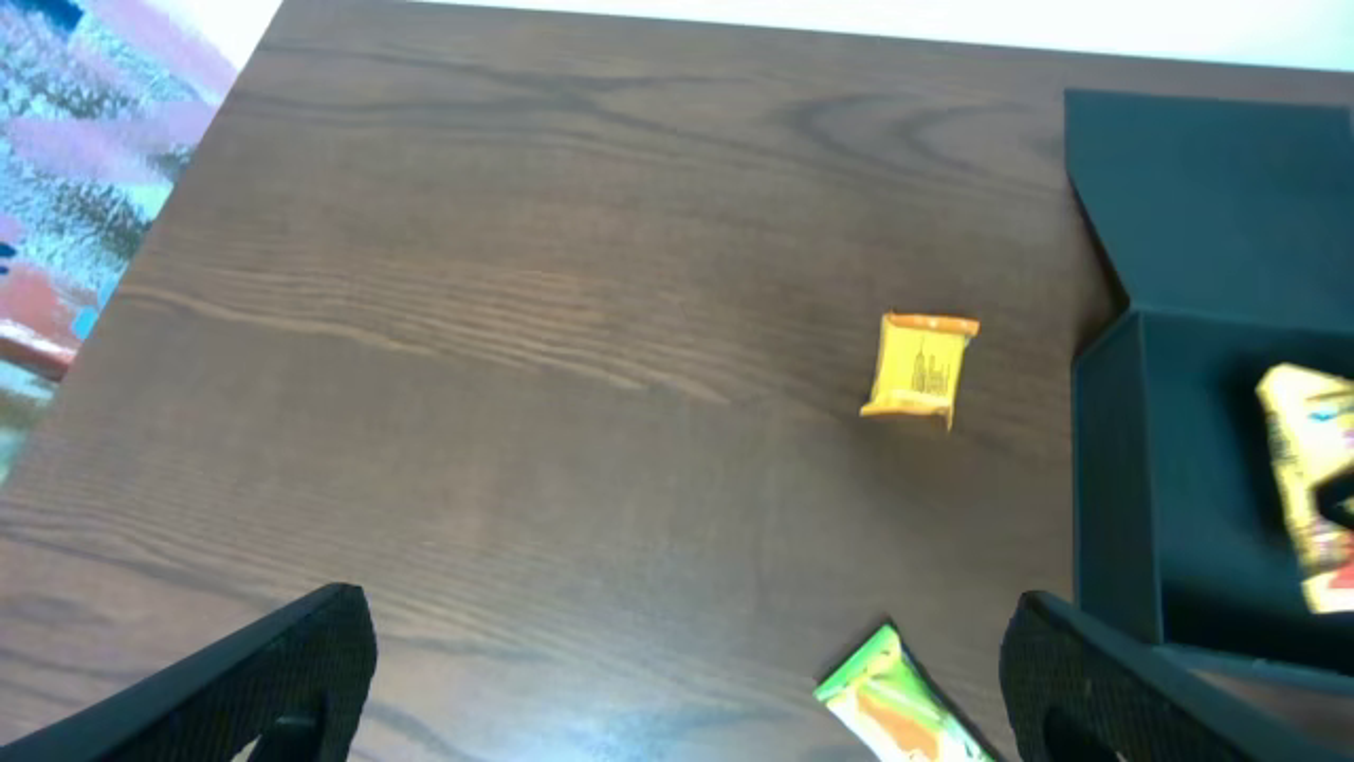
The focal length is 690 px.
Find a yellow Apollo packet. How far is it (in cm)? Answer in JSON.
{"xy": [923, 339], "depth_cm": 44.6}
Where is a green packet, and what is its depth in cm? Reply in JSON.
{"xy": [876, 691], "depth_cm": 37.7}
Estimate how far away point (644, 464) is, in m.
0.458
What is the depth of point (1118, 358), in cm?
39.8
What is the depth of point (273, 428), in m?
0.494
